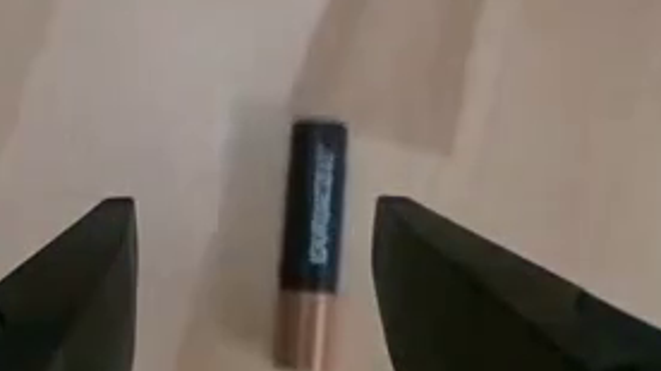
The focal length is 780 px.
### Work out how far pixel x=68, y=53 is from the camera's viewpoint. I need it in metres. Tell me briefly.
Seen from the camera, pixel x=68, y=53 lies at a depth of 0.147m.

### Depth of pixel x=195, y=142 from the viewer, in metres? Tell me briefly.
Looking through the camera, pixel x=195, y=142 is about 0.146m away.

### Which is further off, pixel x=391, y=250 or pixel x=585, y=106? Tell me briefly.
Of the pair pixel x=391, y=250 and pixel x=585, y=106, the one farther out is pixel x=585, y=106.

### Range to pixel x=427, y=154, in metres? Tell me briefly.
Pixel x=427, y=154 appears at a camera distance of 0.148m.

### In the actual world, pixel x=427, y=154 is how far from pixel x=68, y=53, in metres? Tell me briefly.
Straight-line distance, pixel x=427, y=154 to pixel x=68, y=53: 0.072m.

